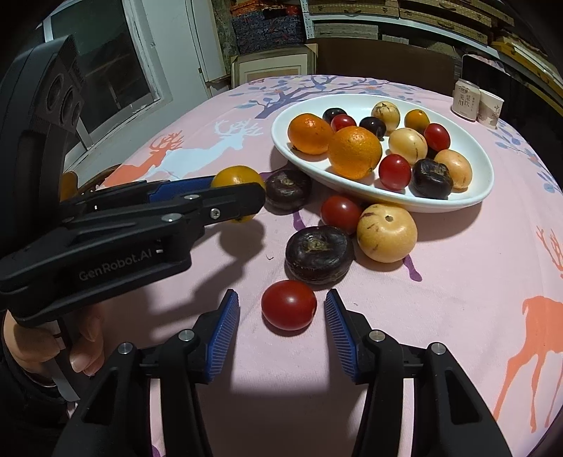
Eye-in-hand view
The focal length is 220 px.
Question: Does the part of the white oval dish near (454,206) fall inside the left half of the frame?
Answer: no

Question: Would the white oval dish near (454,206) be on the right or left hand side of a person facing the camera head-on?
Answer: left

